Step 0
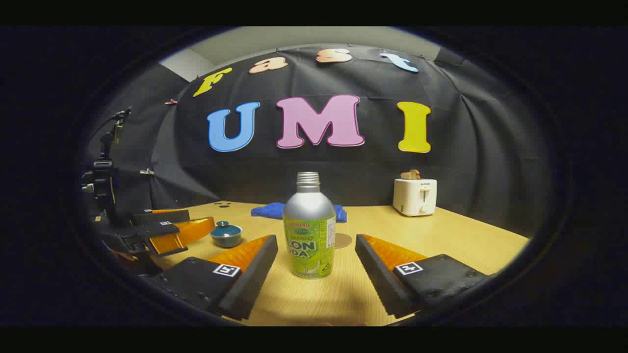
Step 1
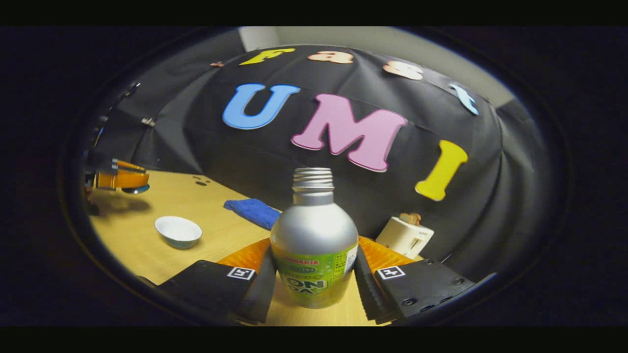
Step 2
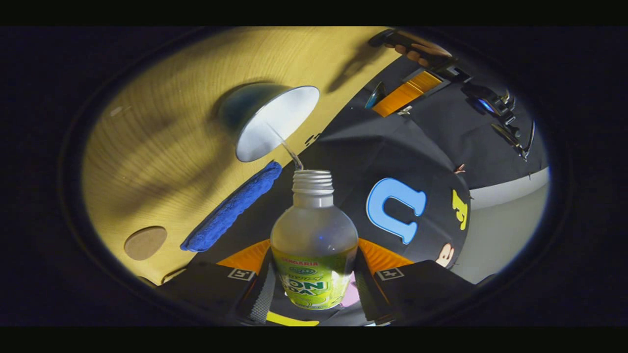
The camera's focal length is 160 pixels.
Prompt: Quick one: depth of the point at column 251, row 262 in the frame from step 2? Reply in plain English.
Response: Measured from the camera, the point at column 251, row 262 in the frame from step 2 is 0.09 m away.

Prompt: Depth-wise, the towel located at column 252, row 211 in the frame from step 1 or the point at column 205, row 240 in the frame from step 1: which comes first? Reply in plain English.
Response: Comparing the towel located at column 252, row 211 in the frame from step 1 with the point at column 205, row 240 in the frame from step 1, the nearer to the camera is the point at column 205, row 240 in the frame from step 1.

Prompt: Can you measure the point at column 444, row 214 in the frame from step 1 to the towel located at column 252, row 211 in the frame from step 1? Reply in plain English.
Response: The distance of the point at column 444, row 214 in the frame from step 1 from the towel located at column 252, row 211 in the frame from step 1 is about 0.75 m.

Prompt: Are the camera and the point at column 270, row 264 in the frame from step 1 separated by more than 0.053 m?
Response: yep

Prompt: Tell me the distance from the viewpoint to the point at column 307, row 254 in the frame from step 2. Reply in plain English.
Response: The point at column 307, row 254 in the frame from step 2 sits 0.09 m from the camera.

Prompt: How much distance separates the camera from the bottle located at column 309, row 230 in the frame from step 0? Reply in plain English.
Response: In camera coordinates, the bottle located at column 309, row 230 in the frame from step 0 has a depth of 0.17 m.

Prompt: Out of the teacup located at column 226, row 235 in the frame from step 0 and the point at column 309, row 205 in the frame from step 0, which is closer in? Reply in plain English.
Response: Comparing the teacup located at column 226, row 235 in the frame from step 0 and the point at column 309, row 205 in the frame from step 0, the smaller distance from the camera belongs to the point at column 309, row 205 in the frame from step 0.

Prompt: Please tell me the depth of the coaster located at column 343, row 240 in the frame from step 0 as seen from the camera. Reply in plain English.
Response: The range from the camera to the coaster located at column 343, row 240 in the frame from step 0 is 0.35 m.

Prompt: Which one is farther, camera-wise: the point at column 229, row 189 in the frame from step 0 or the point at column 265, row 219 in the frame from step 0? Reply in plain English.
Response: Between the point at column 229, row 189 in the frame from step 0 and the point at column 265, row 219 in the frame from step 0, the greater distance from the camera belongs to the point at column 229, row 189 in the frame from step 0.

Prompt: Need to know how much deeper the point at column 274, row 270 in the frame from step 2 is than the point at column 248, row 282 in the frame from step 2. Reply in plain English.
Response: Subtracting the depth of the point at column 248, row 282 in the frame from step 2 from that of the point at column 274, row 270 in the frame from step 2 gives 0.04 m.

